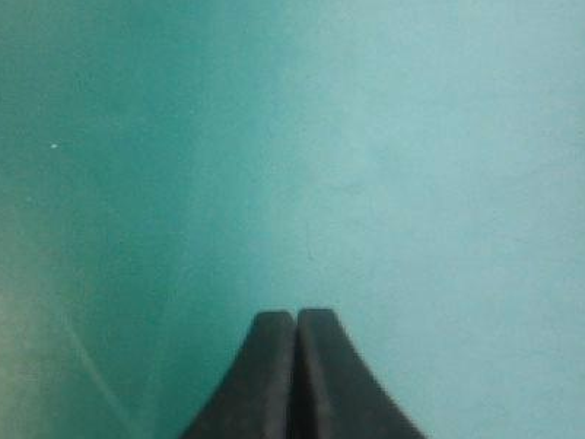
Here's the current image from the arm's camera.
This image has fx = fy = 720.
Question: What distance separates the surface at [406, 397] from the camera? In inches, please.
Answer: approx. 8.4in

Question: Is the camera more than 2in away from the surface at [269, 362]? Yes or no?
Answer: yes

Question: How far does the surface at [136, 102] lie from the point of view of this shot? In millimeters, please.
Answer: approx. 213mm

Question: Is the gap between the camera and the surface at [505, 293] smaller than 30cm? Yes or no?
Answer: yes

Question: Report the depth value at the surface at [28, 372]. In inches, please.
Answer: approx. 8.0in

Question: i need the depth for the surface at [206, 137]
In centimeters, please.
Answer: approx. 21.4cm

